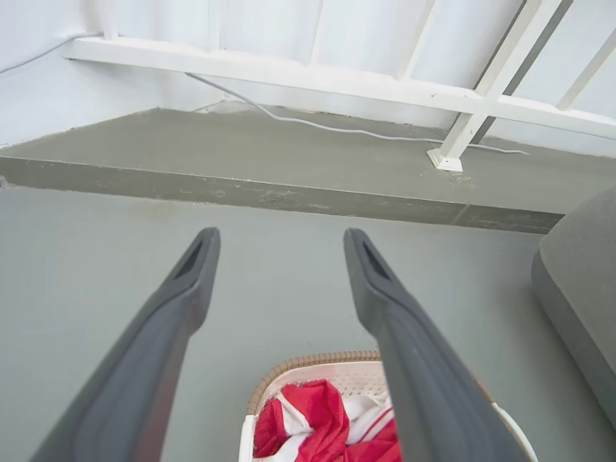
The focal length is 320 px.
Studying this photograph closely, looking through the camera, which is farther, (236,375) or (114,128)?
(114,128)

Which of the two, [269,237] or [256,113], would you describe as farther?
[256,113]

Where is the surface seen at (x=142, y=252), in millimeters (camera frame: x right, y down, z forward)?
(-304, 40, 543)

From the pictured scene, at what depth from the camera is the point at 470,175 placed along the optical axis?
827mm

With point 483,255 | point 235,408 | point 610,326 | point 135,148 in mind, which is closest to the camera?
point 235,408

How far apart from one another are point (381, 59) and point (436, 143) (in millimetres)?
276

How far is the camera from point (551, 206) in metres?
0.815

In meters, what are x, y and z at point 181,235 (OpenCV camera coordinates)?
(-0.248, 0.009, 0.588)

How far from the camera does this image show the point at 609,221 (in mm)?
516

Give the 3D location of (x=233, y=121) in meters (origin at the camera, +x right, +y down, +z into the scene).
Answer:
(-0.189, -0.278, 0.767)

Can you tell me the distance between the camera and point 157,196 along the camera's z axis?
62.6 cm

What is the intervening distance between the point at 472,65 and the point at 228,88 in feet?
2.212

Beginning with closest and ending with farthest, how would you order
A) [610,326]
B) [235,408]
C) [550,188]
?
[235,408], [610,326], [550,188]

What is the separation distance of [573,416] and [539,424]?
0.074 m

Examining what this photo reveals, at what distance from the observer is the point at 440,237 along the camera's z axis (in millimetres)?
755

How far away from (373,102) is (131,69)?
63.9cm

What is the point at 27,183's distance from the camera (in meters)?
0.562

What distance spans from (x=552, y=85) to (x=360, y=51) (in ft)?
1.793

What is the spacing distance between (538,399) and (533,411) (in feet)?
0.090

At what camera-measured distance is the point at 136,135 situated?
0.644 m

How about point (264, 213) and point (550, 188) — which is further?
point (550, 188)

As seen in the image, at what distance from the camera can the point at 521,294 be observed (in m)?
0.695

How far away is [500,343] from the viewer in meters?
0.601
